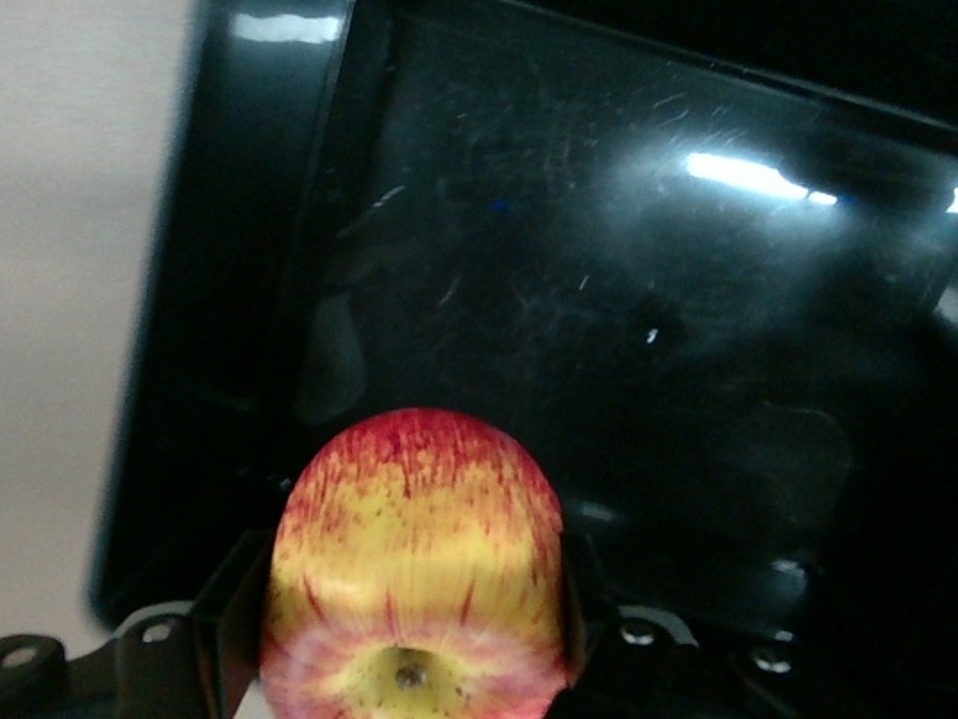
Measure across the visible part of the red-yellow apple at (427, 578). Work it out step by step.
Physical span ≈ 5.5 cm
Opposite edges: (270, 578), (562, 578)
Span in pixels = 562 - 270 = 292 px
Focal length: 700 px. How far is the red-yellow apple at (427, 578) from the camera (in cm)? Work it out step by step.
Distance = focal length * physical span / span in pixels = 700 * 5.5 / 292 = 13.2 cm
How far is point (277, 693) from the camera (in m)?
0.13
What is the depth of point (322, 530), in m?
0.13
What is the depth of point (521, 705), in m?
0.13
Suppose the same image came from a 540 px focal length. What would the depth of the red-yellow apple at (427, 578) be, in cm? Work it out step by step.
Distance = focal length * physical span / span in pixels = 540 * 5.5 / 292 = 10.2 cm
